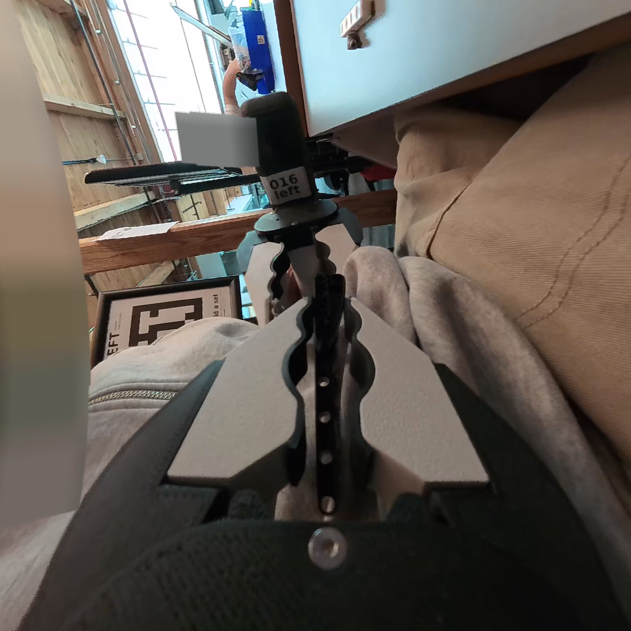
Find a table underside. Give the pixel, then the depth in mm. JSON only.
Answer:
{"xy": [444, 29], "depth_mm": 124}

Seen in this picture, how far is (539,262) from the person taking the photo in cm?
12.2

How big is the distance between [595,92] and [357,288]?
11.3cm

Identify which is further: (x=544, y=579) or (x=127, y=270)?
(x=127, y=270)

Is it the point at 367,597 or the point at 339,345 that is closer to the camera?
the point at 367,597

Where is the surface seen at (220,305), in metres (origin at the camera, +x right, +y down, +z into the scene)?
(-0.215, -0.020, 0.742)

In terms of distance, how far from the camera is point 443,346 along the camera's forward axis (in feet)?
0.38

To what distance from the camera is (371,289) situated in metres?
0.15

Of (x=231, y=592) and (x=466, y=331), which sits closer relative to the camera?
(x=231, y=592)

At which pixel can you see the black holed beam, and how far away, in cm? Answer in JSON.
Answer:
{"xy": [325, 400], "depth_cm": 13.1}

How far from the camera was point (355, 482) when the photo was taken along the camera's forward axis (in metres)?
0.11

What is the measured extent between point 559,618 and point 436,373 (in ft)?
0.18

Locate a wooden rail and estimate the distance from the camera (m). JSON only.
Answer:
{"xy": [163, 243], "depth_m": 1.937}

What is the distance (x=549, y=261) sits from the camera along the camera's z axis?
0.387 feet

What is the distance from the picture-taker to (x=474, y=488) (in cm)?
6.0

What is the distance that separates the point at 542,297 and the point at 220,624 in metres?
0.14

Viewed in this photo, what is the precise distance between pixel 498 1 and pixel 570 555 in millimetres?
137

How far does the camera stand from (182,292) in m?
0.76

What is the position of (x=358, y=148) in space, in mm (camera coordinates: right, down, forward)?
(99, -383, 748)

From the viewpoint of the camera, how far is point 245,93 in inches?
97.65
